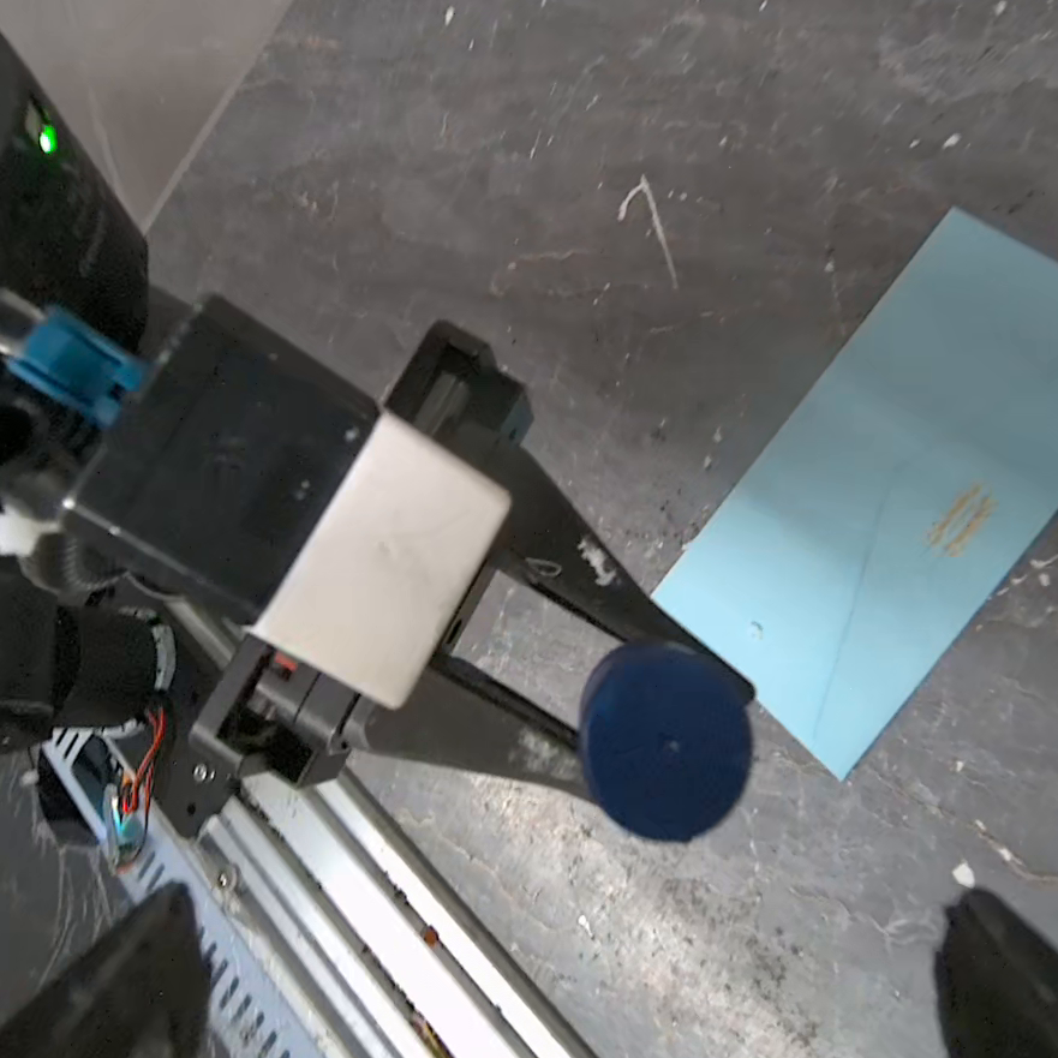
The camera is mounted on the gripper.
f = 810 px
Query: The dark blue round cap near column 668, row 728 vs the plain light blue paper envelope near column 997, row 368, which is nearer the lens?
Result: The dark blue round cap.
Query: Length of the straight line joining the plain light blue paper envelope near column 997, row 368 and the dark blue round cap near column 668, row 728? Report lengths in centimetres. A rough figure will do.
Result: 29 centimeters.
